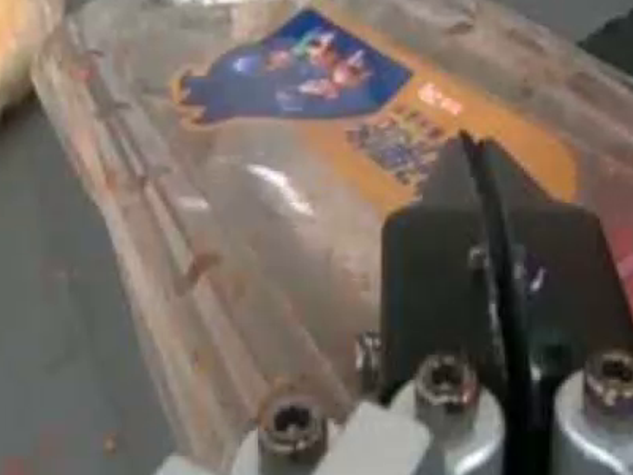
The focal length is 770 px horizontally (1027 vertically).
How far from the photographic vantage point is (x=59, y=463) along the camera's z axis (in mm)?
166

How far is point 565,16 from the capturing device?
0.261m

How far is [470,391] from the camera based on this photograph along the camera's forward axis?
0.090m

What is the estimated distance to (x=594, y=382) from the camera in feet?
0.291

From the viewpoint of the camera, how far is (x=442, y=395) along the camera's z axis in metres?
0.090

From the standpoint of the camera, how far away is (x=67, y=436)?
0.171 m

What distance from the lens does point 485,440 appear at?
8.8 centimetres

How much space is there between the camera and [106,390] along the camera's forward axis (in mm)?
178

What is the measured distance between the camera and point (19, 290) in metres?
0.209
